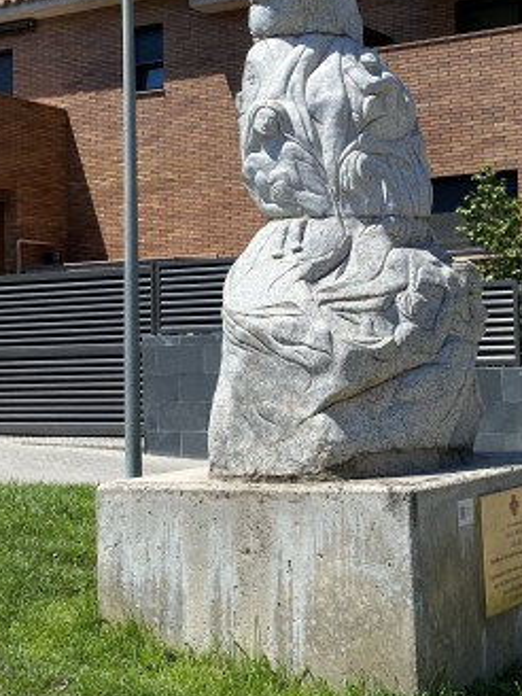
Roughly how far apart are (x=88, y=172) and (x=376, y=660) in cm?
1672

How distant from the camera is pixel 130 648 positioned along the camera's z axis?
493 centimetres

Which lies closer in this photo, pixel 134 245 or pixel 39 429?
pixel 134 245

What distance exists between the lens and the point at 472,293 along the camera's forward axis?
203 inches

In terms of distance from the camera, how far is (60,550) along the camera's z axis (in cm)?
666

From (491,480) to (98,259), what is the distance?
15.9 m

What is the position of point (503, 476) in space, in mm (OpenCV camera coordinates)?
(975, 512, 4964)

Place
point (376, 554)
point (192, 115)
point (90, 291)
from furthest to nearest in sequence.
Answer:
point (192, 115) > point (90, 291) > point (376, 554)

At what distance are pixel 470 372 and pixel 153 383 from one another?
26.3 feet

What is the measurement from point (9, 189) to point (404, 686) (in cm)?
1634

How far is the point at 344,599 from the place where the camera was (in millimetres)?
4464

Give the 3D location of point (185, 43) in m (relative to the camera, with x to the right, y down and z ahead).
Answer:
(-1.18, -4.80, 19.37)

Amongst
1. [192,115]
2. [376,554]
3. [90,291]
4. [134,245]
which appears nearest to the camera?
[376,554]

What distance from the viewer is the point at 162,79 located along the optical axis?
20.1 meters

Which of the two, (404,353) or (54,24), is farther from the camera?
(54,24)

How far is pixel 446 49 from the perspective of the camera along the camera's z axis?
15477mm

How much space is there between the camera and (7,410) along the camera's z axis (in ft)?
48.1

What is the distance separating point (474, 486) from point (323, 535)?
648 millimetres

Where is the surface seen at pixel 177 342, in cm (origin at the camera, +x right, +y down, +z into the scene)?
(-85, -6, 1275)

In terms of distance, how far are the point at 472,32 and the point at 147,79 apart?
6429mm

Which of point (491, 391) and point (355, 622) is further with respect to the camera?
point (491, 391)

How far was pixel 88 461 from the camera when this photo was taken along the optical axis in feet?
40.7

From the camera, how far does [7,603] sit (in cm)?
562
